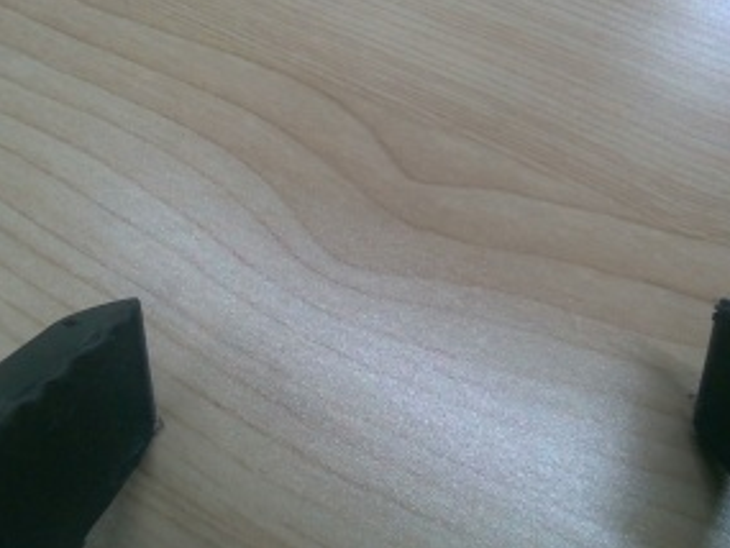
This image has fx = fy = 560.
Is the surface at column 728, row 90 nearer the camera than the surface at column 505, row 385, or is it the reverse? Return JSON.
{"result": "surface at column 505, row 385"}
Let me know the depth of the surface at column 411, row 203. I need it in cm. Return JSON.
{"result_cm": 11.7}
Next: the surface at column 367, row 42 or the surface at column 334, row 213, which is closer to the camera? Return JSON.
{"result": "surface at column 334, row 213"}
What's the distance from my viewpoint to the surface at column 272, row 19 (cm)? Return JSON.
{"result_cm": 14.4}
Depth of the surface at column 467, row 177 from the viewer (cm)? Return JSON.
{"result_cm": 12.0}
